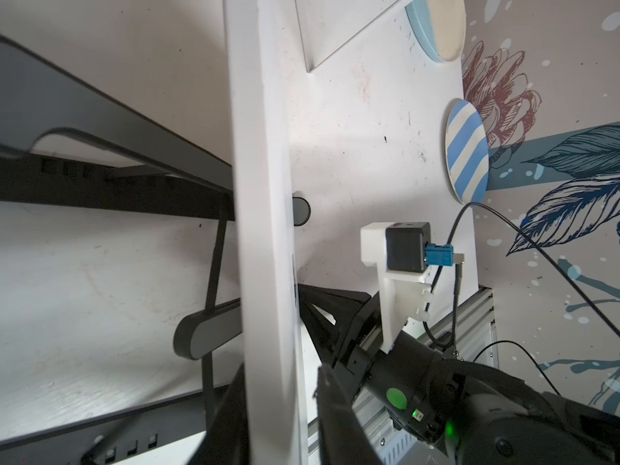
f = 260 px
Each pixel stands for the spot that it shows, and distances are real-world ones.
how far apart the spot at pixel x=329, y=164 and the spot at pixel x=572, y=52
0.532 meters

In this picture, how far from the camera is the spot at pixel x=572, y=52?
0.503 meters

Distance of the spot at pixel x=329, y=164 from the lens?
0.324 meters

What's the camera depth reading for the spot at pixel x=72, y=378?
0.167 meters

